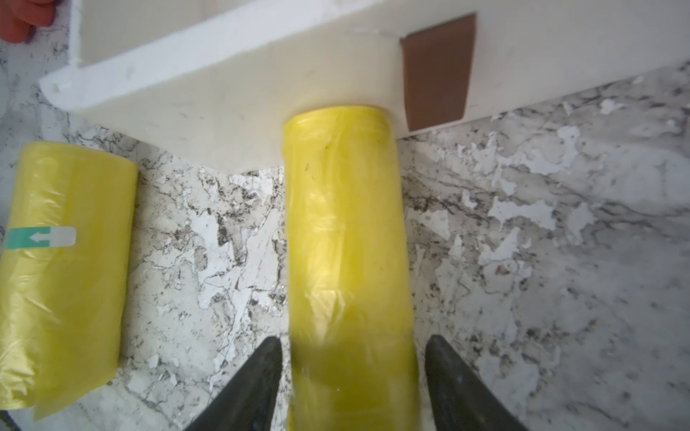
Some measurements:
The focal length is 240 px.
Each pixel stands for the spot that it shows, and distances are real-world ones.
How far does the spot at <61, 293> sit from the spot at <224, 30>?
=> 15.6 cm
Of the spot at <590, 167> and the spot at <224, 30>, which has the smaller depth?
=> the spot at <224, 30>
Estimate depth: the spot at <562, 270>.
=> 10.5 cm
For this photo, is the spot at <318, 100> or the spot at <117, 250> closer to the camera?
=> the spot at <318, 100>
From the camera, how far is the spot at <61, 293>?
=> 12.7 cm
Estimate the true distance between the spot at <318, 100> and the spot at <590, 167>.
=> 12.2 cm
What's the depth of the spot at <200, 398> in this frame?
=> 14.1 cm
